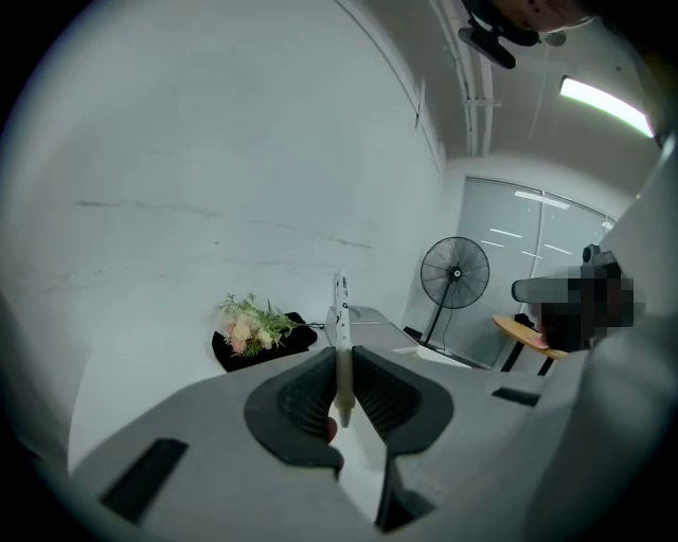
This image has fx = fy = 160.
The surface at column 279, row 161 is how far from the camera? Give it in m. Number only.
0.365
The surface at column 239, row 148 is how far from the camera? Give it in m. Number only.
0.284
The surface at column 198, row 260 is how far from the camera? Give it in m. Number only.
0.292
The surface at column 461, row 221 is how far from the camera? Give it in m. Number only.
1.763
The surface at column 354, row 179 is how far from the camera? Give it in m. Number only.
0.595
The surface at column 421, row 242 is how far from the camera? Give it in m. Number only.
1.577
